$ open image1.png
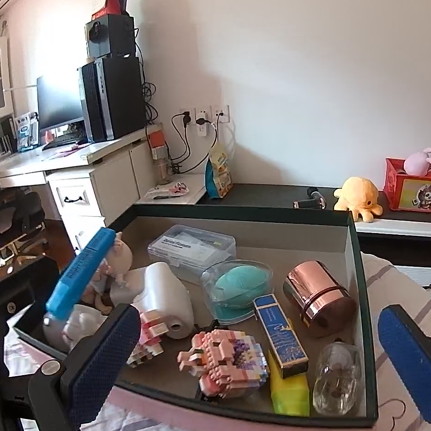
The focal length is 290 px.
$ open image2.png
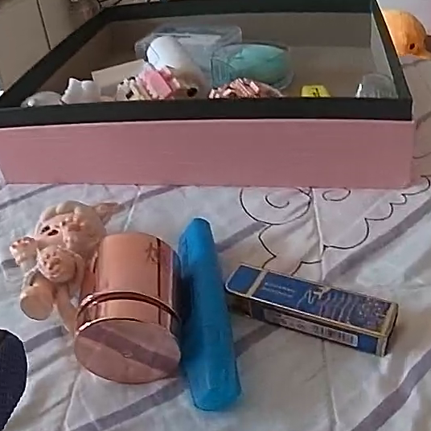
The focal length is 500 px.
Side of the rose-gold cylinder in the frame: left.
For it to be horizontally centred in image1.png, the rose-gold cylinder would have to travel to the left.
